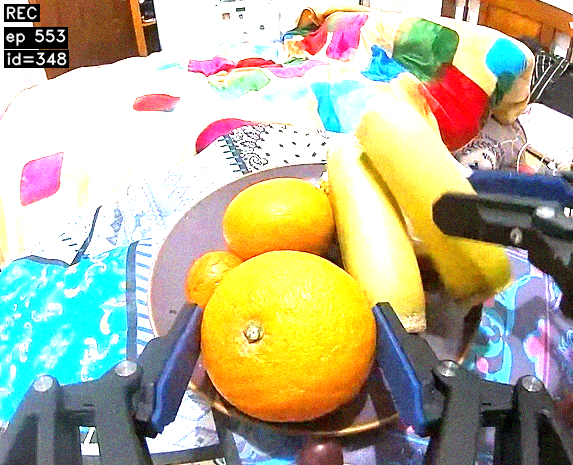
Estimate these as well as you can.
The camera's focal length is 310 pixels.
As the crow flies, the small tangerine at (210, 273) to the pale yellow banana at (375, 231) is 8.1 centimeters.
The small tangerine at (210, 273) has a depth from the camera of 14.2 centimeters.
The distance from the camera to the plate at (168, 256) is 18.1 centimeters.
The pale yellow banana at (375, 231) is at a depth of 14.1 centimeters.
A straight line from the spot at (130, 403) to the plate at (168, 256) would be 12.8 centimeters long.
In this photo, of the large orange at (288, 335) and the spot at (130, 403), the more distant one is the large orange at (288, 335).
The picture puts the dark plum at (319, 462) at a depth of 9.8 centimeters.
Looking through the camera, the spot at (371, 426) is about 10.2 centimeters away.
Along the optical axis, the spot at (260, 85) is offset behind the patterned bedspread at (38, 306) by 34.7 centimeters.
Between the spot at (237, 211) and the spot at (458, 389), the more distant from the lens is the spot at (237, 211).
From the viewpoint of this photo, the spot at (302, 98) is 44.7 centimeters away.
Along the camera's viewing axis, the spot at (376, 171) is 15.6 centimeters out.
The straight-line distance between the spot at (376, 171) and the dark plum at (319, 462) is 14.3 centimeters.
